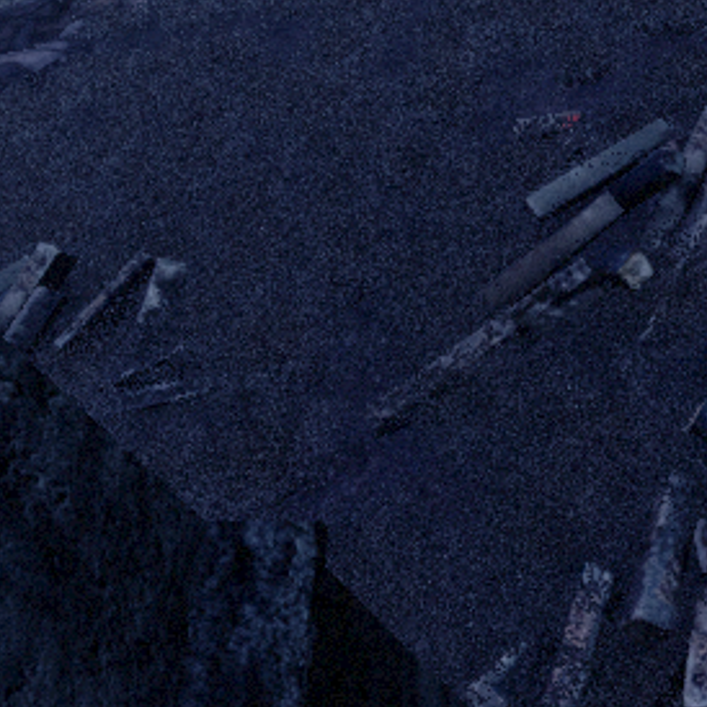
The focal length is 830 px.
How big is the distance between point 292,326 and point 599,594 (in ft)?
9.43

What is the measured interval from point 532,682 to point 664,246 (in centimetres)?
265

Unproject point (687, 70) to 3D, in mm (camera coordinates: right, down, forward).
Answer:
(2582, -2165, 5810)

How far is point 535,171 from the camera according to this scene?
231 inches

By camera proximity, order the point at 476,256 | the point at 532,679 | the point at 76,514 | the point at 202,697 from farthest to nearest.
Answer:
the point at 476,256 > the point at 532,679 > the point at 202,697 > the point at 76,514

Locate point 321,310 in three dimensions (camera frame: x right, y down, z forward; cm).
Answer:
(-20, -34, 601)

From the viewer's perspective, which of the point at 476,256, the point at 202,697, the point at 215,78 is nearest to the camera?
the point at 202,697

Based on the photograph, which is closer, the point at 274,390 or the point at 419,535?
the point at 419,535

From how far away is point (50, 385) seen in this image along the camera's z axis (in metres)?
1.99

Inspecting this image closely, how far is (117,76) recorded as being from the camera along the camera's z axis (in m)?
10.5

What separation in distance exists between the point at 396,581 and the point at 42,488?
2.79 metres

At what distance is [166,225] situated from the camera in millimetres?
7567

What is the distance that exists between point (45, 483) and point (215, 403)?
3.95 meters

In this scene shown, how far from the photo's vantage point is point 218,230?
7202mm

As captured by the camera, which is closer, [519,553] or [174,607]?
[174,607]

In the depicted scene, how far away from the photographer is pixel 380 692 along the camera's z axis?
2704 millimetres

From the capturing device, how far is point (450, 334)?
5.31 meters

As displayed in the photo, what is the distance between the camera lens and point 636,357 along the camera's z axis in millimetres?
4534

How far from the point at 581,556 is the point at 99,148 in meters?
7.33

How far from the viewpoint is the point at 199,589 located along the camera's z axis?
2.26 metres

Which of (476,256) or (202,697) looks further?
(476,256)

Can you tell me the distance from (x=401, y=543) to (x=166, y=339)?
9.54ft

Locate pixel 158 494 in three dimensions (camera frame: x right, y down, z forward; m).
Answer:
(-0.44, 0.30, 2.23)
